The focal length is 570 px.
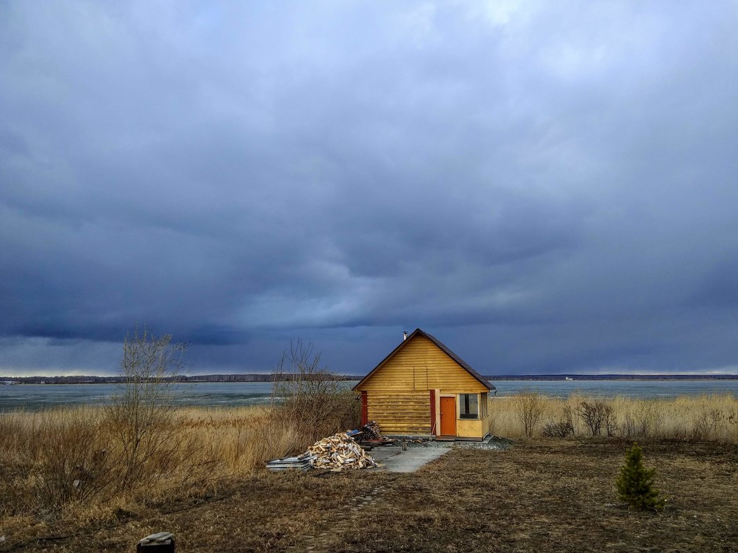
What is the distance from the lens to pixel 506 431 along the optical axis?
97.2 ft

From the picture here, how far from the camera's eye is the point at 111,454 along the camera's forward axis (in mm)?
13104

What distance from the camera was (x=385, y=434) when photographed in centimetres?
2489

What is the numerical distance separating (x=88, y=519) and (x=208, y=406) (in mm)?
39832

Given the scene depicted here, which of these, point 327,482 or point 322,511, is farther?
point 327,482

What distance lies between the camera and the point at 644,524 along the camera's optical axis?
10066 millimetres

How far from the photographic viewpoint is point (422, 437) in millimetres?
24312

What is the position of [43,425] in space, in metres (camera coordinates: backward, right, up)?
(-21.85, -12.45, -5.73)

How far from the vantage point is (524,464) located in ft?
59.9

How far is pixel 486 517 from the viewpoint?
10.7 metres

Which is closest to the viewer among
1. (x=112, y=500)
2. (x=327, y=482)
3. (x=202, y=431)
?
(x=112, y=500)

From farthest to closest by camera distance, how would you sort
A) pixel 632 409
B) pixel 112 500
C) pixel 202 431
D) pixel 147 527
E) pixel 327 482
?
pixel 632 409
pixel 202 431
pixel 327 482
pixel 112 500
pixel 147 527

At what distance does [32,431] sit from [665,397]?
6486cm

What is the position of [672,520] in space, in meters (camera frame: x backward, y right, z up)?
(-10.35, 5.62, -4.53)

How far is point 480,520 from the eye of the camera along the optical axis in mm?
10387

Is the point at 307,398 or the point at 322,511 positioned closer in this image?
the point at 322,511

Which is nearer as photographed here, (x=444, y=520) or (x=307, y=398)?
(x=444, y=520)

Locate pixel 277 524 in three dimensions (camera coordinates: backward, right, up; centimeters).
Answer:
(-997, -161, -438)

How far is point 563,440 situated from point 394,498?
1663 centimetres

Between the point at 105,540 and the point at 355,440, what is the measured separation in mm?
15889

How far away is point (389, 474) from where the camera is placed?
1582cm

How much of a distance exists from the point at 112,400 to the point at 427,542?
7.83 metres

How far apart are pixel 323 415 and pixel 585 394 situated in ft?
102
